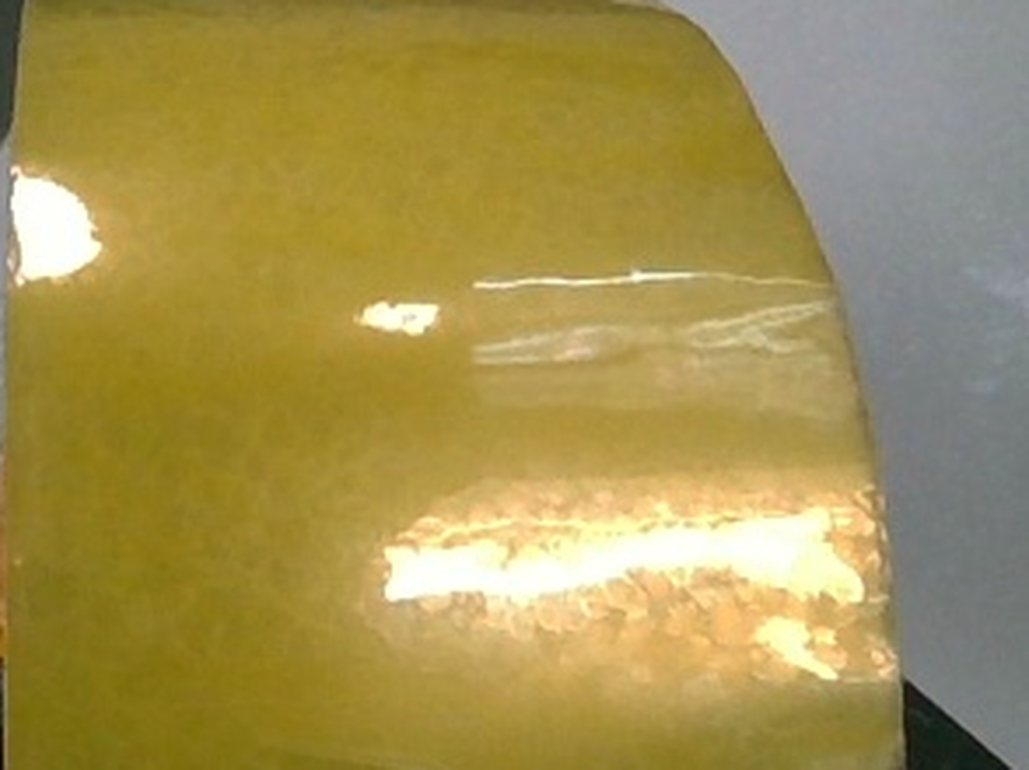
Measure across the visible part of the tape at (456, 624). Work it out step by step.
Real span: about 4.8 cm
Opposite edges: (5, 565), (887, 565)
Span in pixels = 887 - 5 = 882 px
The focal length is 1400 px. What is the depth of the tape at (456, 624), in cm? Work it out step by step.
Depth = focal length * real span / span in pixels = 1400 * 4.8 / 882 = 7.6 cm
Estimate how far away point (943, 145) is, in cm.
41.0
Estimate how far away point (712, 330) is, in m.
0.080
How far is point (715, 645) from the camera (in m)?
0.075
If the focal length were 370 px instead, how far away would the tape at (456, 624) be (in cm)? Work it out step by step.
Depth = focal length * real span / span in pixels = 370 * 4.8 / 882 = 2.0 cm
